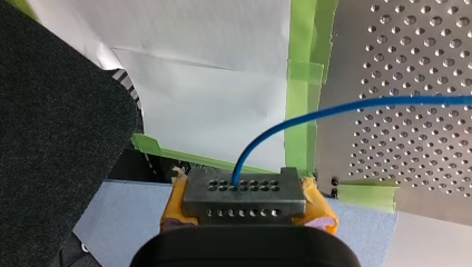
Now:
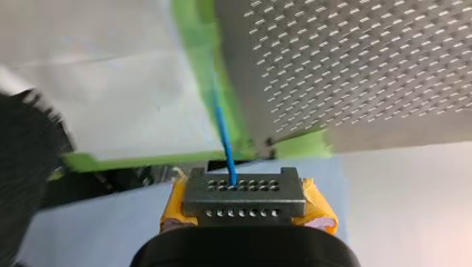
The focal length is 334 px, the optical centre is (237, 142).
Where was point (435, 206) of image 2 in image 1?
out of view
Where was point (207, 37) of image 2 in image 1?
[315, 74]
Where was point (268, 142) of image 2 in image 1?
[332, 182]
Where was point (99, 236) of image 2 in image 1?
[140, 217]
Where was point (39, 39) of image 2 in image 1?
[150, 30]
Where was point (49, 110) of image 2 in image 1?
[132, 92]
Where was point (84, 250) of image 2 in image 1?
[121, 225]
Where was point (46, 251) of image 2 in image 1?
[86, 215]
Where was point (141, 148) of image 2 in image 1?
[206, 150]
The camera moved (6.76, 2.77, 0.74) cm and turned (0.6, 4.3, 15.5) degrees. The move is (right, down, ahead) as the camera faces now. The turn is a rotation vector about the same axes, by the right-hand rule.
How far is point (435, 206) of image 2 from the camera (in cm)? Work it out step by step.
In image 1: out of view, so can't triangulate
Depth ≈ 83.7 cm
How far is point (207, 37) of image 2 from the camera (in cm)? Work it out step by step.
In image 1: (315, 74)
Lens distortion: small
Without the rotation = (315, 74) rotated by (-0.6, -4.3, -15.5) degrees = (269, 64)
Shift in x = 269 - 207 = 62 px
Pixels from centre = 269 - 237 = 32 px
Depth = (focal length × move right - pixels from centre × move ahead) / shift = (334 × 6.76 - 32 × 0.74) / 62 = (2257.84 - 23.68) / 62 = 2234.16 / 62 = 36.0 cm
